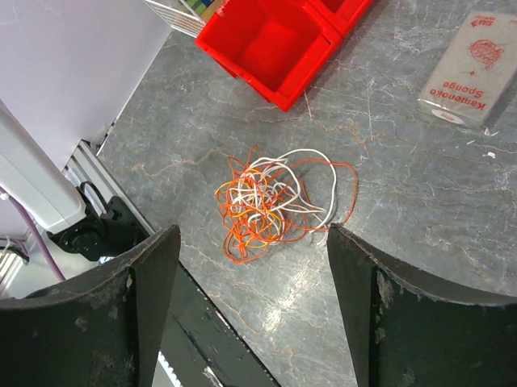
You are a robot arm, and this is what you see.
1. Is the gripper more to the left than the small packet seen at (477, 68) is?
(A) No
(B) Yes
(B)
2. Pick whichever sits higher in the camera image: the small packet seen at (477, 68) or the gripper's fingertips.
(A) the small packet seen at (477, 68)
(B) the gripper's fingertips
(A)
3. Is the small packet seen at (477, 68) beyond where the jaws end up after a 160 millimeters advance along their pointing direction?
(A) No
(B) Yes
(B)
